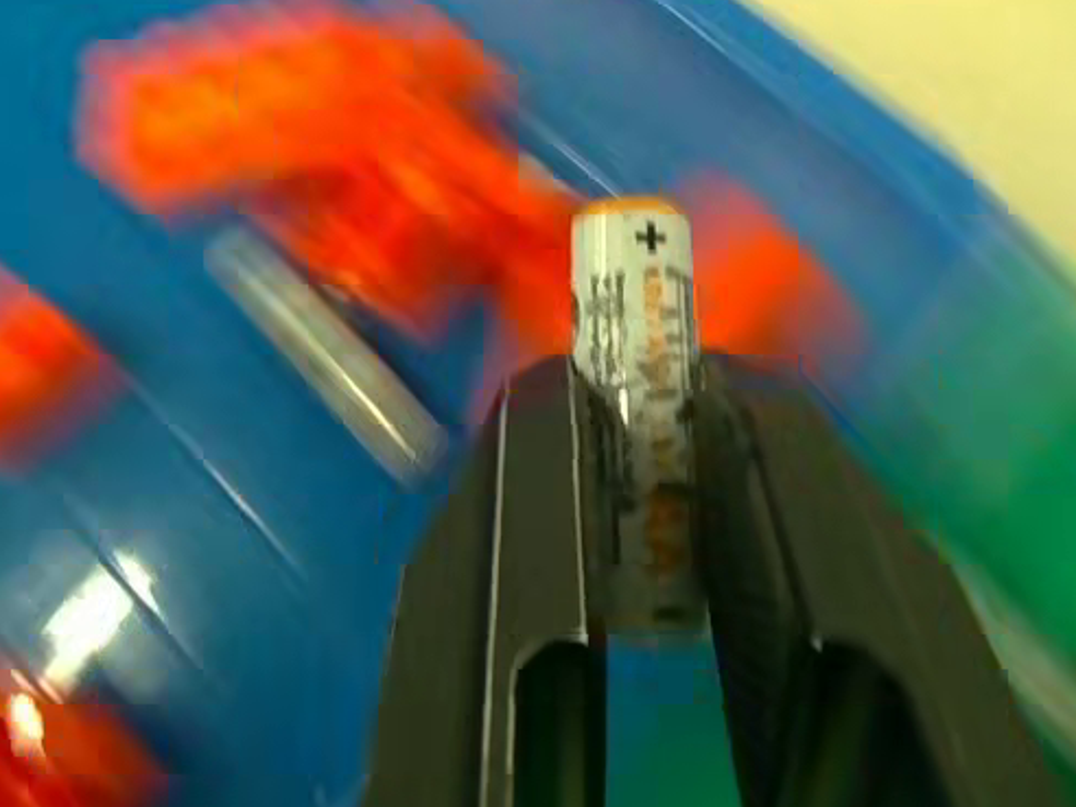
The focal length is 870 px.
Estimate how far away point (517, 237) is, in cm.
17.8
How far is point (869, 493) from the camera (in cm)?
6.7
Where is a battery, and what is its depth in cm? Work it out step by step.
Location: (633, 252)
Edge pixels: (632, 197), (643, 635)
Size in pixels = sqrt((643 - 632)^2 + (635 - 197)^2) = 438 px
True size ≈ 4.5 cm
Distance from the camera = focal length * true size / size in pixels = 870 * 4.5 / 438 = 8.9 cm
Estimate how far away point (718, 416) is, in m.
0.079
